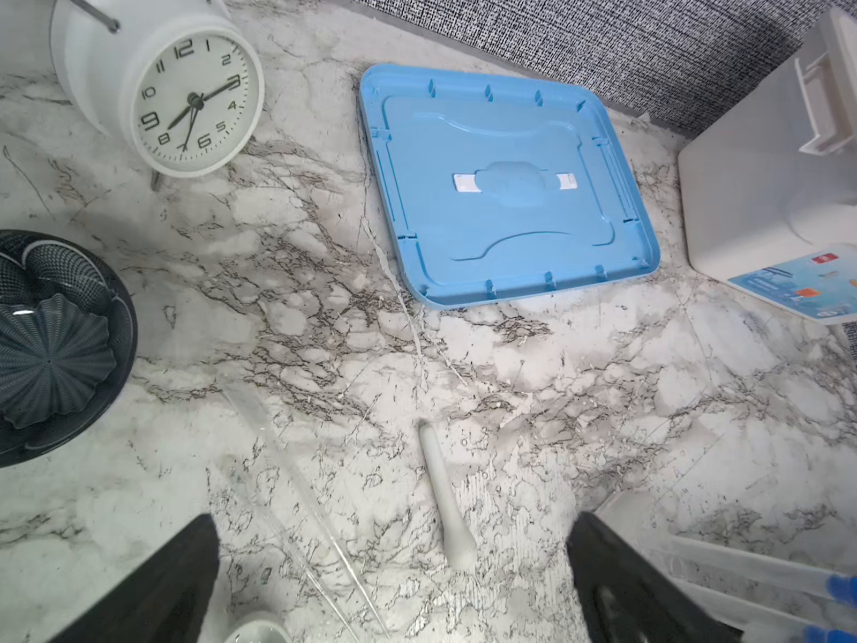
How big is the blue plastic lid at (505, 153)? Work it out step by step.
True size ≈ 24.7 cm
Endpoints: (492, 75), (531, 295)
Size in the image = √((531 − 492)² + (295 − 75)²) = 223 px
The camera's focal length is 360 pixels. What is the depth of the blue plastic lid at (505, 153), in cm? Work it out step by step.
Distance = focal length × true size / size in the image = 360 × 24.7 / 223 = 39.9 cm
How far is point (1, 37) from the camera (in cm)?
26.8
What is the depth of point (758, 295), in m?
0.47
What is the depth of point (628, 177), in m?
0.45
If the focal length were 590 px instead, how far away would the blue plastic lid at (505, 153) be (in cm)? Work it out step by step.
Distance = focal length × true size / size in the image = 590 × 24.7 / 223 = 65.3 cm
